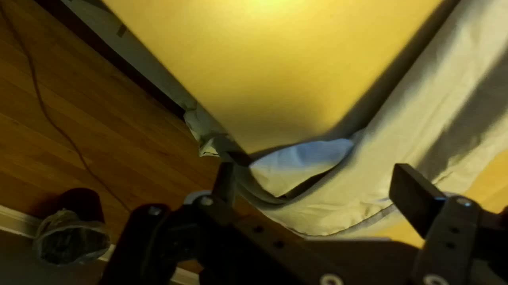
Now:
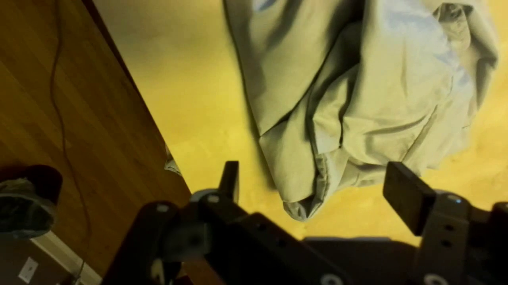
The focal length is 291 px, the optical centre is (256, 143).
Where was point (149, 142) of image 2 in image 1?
[166, 130]
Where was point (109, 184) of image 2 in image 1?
[144, 184]
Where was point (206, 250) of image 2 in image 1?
on the gripper
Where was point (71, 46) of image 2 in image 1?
[43, 58]
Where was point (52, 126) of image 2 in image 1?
[65, 149]
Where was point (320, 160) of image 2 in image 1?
out of view
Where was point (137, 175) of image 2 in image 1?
[167, 166]
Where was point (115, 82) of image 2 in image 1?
[106, 80]
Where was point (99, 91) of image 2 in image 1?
[94, 96]
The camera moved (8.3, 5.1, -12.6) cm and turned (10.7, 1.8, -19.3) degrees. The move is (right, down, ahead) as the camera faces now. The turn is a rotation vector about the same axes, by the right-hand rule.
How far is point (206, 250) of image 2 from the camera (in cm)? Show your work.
Match in image 1: it moves with the camera, so can't triangulate
Estimated depth: about 11.7 cm
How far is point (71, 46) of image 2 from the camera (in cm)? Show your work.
Match in image 1: (43, 58)
Lens distortion: small
Corrected for the turn = (43, 58) rotated by (-10.7, -1.8, 19.3) degrees = (72, 49)
Parallax in y = 49 - 46 = 3 px, too small to triangulate
Estimated depth: about 119.6 cm
